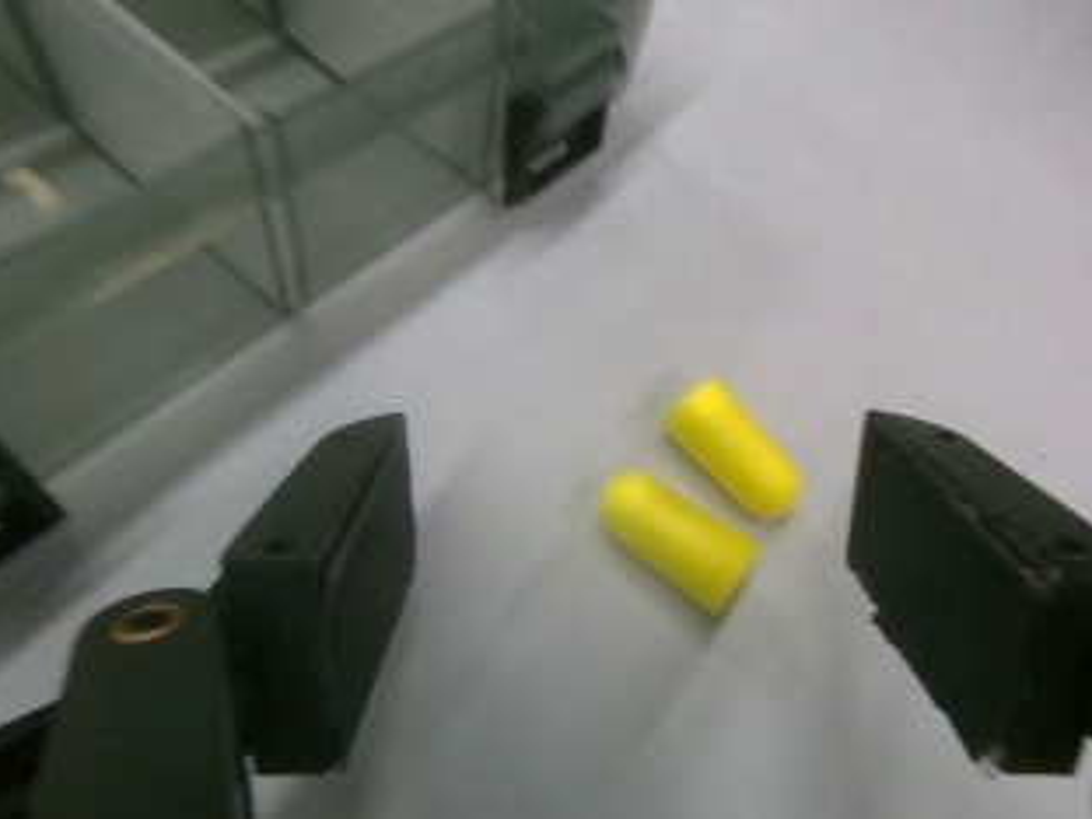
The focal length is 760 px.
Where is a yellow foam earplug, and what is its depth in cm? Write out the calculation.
Pixel: (663, 526)
Edge pixels: (603, 490), (740, 582)
Apparent size = √((740 - 603)² + (582 - 490)²) = 165 px
Actual size ≈ 2.4 cm
Depth = focal length · actual size / apparent size = 760 · 2.4 / 165 = 11.1 cm
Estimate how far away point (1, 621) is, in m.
0.10
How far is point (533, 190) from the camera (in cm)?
14.8
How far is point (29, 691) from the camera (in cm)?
9.8
